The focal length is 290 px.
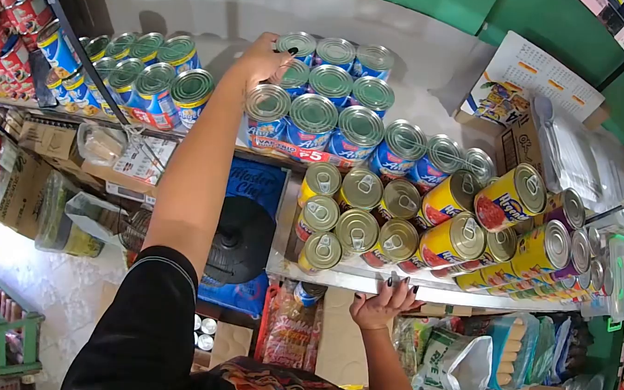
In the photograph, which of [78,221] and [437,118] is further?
[78,221]

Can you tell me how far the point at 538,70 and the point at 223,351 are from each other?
1.417 meters

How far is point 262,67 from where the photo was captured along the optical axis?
39.4 cm

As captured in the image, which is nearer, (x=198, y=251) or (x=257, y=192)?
(x=198, y=251)

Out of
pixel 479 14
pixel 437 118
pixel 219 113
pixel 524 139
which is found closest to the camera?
pixel 219 113

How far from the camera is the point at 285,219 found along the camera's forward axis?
19.30 inches

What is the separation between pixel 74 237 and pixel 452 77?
164.6cm

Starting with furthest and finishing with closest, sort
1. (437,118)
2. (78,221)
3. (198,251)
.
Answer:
(78,221) → (437,118) → (198,251)

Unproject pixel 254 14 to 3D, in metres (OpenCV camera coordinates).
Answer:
(-0.123, -0.385, 0.508)

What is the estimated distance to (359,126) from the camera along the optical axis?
1.374 feet

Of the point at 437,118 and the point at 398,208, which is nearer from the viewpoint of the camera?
the point at 398,208

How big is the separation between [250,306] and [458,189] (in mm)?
959

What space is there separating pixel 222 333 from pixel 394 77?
3.816ft

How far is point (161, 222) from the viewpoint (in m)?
0.271

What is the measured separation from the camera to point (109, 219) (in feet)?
4.158

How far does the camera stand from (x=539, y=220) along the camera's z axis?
36.7 cm

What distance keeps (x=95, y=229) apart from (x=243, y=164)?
0.770m

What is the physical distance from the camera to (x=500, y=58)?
40.2cm

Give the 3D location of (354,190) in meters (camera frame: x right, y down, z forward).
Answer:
(0.065, -0.007, 0.436)

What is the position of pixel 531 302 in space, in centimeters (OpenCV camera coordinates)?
(50.4, 24.5, 47.3)

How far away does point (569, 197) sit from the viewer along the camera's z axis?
319 millimetres

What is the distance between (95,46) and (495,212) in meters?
0.784

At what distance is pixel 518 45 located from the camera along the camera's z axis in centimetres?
36.0
